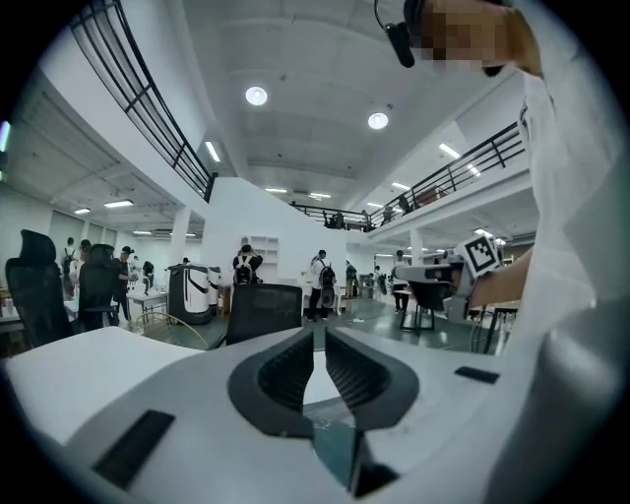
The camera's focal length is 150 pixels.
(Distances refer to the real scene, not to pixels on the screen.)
From pixel column 222, row 253 to pixel column 216, row 291 it is 3.4ft.
From pixel column 422, row 280 to pixel column 411, row 141 it is 18.5ft.
From pixel column 393, row 336 to pixel column 222, row 201 it is 16.9ft.
Seen from the camera, pixel column 222, row 253 lies at a depth of 11.2ft.
When pixel column 422, row 280 and pixel column 411, row 141 are compared by camera distance, the farther is pixel column 411, row 141.
Pixel column 216, row 291 appears at a camera distance of 9.4ft.
Of the two, pixel column 223, row 256 and pixel column 393, row 336, the farther is pixel column 223, row 256.
